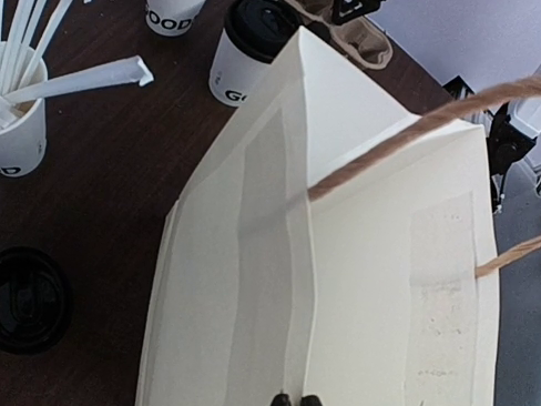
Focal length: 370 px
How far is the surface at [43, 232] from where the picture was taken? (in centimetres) approximately 30.7 cm
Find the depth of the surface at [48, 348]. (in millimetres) approximately 257 mm
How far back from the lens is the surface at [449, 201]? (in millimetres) approximately 186 mm
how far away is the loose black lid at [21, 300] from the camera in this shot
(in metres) approximately 0.266 m
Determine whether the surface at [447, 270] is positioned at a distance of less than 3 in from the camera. no
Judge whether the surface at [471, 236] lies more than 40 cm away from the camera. no
